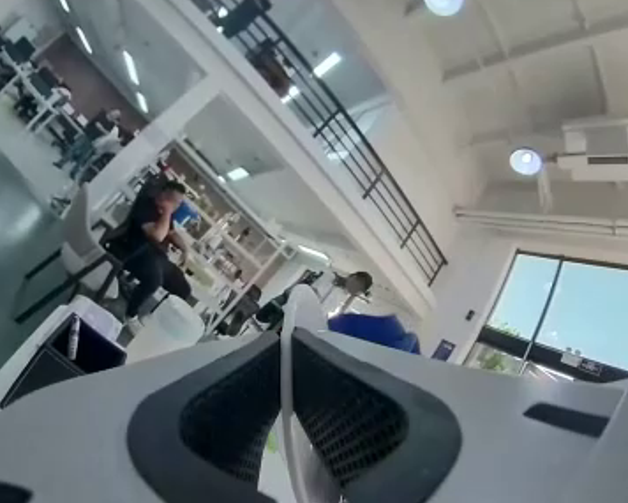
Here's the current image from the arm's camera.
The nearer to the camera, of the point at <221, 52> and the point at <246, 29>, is the point at <221, 52>.
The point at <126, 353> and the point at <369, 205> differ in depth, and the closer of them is the point at <126, 353>.
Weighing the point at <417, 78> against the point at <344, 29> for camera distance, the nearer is the point at <344, 29>.
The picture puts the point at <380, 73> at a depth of 398 centimeters.
